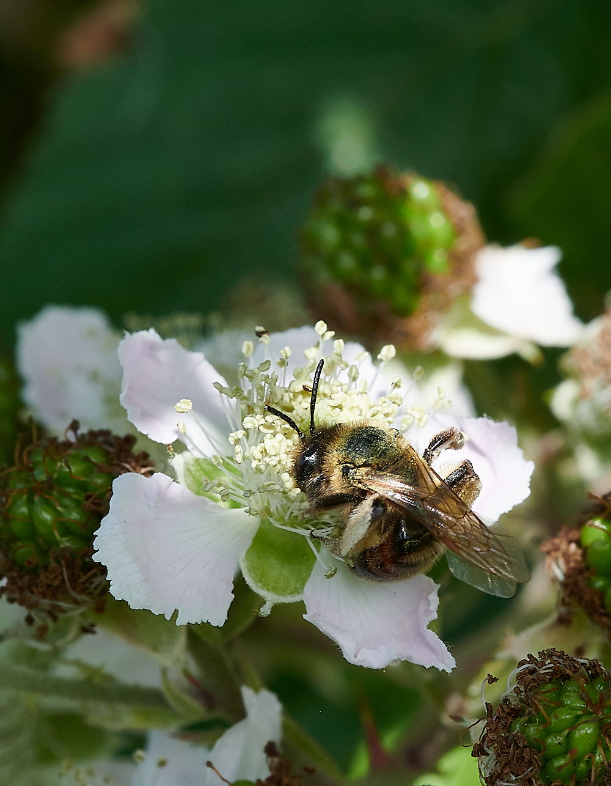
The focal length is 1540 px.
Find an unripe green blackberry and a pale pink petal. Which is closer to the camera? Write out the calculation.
Unripe green blackberry: pixel (387, 254), depth ~ 10.2 cm
Pale pink petal: pixel (172, 547), depth ~ 7.9 cm
Comparison: 7.9 < 10.2
Closer to the camera: pale pink petal
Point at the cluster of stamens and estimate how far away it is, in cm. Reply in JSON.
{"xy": [277, 436], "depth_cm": 8.4}
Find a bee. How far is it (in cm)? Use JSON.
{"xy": [399, 503], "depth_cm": 7.7}
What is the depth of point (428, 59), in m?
0.134
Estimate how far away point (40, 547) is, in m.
0.081
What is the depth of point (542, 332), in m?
0.102
